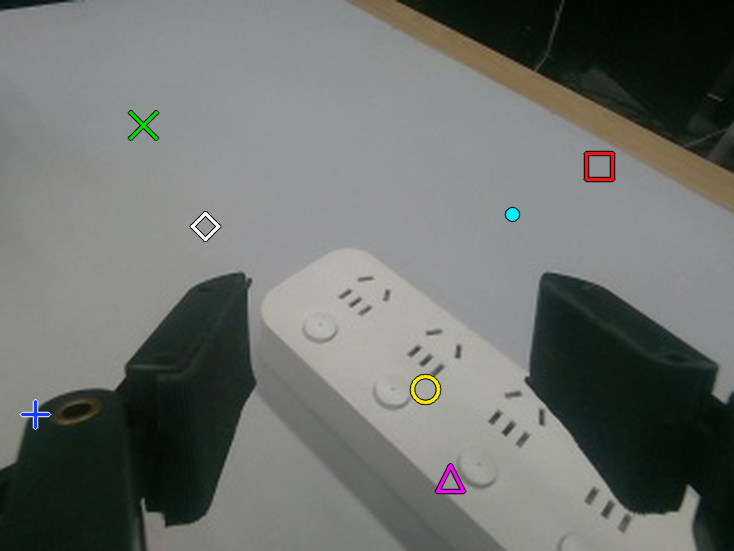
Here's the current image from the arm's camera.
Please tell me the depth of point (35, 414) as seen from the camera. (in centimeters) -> 6.1 cm
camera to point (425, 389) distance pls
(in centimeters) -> 20.2 cm
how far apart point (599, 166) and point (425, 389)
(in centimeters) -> 27.7 cm
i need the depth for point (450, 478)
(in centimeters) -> 18.0 cm
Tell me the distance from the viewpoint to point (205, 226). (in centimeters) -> 29.1 cm
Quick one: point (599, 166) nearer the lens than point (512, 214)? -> No
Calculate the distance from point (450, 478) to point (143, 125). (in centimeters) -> 31.4 cm
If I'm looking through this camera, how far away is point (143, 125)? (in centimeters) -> 35.0 cm
